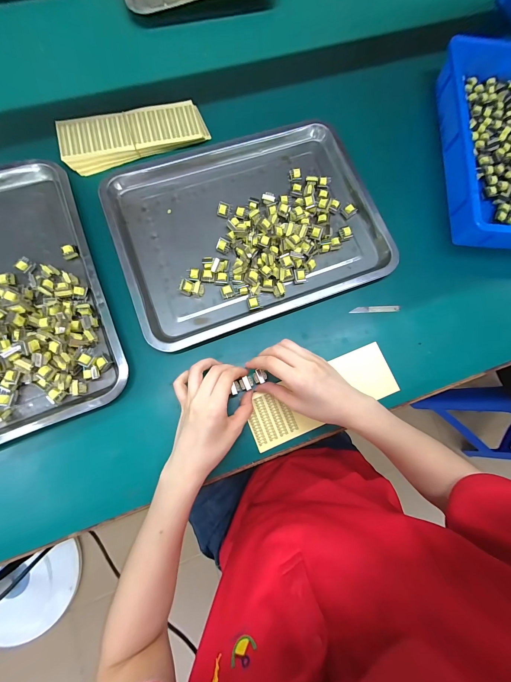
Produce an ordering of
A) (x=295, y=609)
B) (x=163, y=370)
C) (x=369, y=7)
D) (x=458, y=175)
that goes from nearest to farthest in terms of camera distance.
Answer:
(x=295, y=609)
(x=163, y=370)
(x=458, y=175)
(x=369, y=7)

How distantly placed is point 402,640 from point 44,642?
1329 mm

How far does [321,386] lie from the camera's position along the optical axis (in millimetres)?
303

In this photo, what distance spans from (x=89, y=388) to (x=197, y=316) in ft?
0.558

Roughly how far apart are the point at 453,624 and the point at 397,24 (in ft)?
2.839

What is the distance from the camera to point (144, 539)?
0.296 metres

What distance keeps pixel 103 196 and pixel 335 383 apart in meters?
0.422

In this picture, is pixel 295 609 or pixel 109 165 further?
pixel 109 165

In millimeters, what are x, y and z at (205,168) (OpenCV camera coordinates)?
(-82, -280, 435)

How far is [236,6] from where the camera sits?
0.512m

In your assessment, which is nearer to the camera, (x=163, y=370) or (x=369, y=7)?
(x=163, y=370)

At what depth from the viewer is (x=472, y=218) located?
38.0 centimetres

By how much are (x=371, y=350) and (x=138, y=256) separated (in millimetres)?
372

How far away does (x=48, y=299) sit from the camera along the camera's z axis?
35.5 centimetres

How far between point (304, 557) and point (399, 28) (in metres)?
0.875

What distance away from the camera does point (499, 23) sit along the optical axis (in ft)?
1.635

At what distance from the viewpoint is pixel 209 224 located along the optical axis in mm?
422

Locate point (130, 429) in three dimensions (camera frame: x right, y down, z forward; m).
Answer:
(-0.162, 0.114, 0.350)

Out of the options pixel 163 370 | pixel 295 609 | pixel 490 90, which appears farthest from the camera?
pixel 490 90

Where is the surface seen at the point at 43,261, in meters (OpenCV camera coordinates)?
(-0.306, -0.114, 0.388)

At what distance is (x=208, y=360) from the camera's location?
346 millimetres

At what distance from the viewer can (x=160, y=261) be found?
40.1cm

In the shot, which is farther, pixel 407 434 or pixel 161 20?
pixel 161 20
